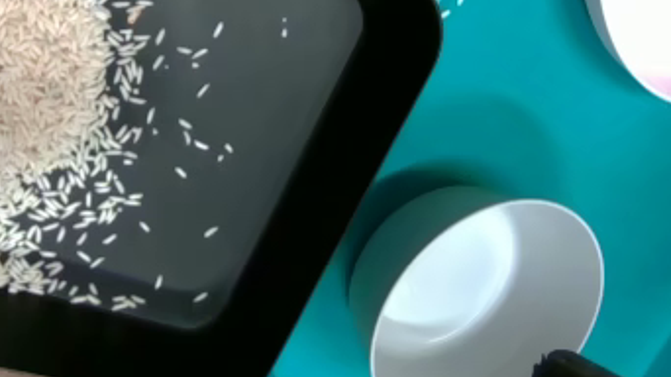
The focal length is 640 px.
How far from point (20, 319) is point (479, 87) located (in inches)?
8.93

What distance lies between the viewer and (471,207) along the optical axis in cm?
28.4

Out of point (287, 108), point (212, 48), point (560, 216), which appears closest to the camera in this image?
point (212, 48)

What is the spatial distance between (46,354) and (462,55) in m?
0.22

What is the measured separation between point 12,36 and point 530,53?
0.756ft

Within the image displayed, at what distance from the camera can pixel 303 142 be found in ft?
0.92

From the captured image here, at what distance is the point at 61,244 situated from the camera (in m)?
0.25

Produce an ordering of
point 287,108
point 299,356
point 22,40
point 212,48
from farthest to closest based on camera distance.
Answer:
point 299,356 > point 287,108 > point 212,48 > point 22,40

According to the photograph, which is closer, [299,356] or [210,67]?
[210,67]

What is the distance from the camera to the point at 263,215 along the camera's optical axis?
0.29 m

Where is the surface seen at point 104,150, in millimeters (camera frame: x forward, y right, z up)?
(240, -91, 15)

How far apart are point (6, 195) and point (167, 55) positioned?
82mm

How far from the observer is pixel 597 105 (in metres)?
0.35

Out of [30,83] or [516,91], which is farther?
[516,91]

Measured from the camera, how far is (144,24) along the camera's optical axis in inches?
9.01

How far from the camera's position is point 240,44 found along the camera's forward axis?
0.818 ft

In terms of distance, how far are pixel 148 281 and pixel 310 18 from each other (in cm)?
13.2

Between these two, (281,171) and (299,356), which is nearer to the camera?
(281,171)

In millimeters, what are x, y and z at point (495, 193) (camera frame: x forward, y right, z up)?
(310, 72, -2)

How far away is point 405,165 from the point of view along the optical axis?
308mm

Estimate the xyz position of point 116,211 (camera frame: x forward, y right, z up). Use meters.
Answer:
(0.253, -0.090, -0.009)

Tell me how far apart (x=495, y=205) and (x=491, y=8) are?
89 mm

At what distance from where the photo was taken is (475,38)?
29.8cm
